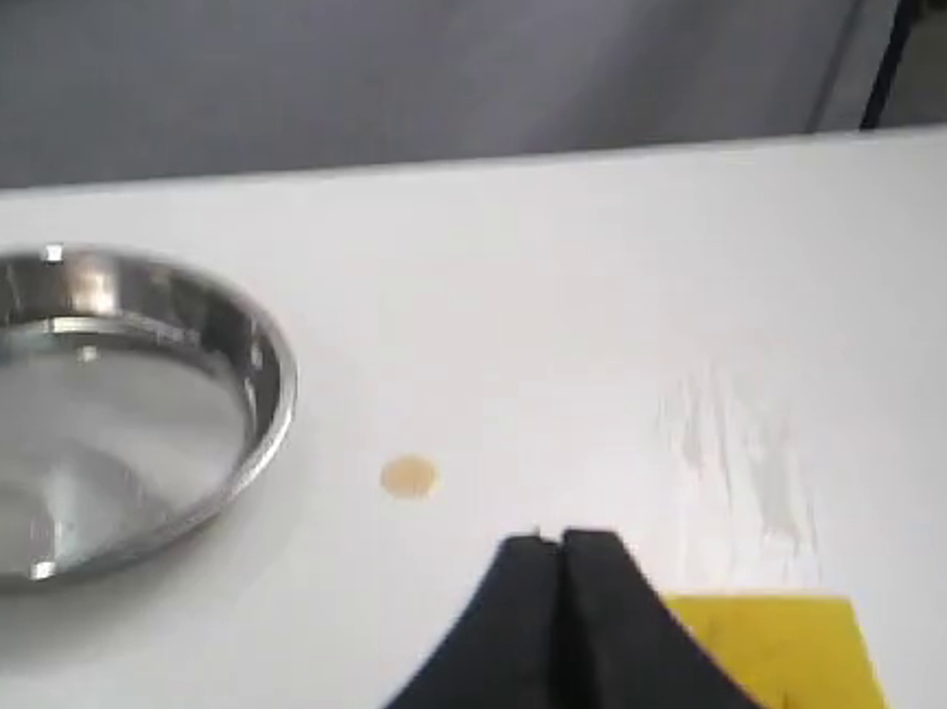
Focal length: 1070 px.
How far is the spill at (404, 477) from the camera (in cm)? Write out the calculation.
Actual size ≈ 2.8 cm
Endpoints: (381, 477), (438, 477)
Apparent size = 438 - 381 = 57 px
Depth = focal length × actual size / apparent size = 1070 × 2.8 / 57 = 52.6 cm
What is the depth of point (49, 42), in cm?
108.9
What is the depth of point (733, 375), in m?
0.638
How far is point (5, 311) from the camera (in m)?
0.586
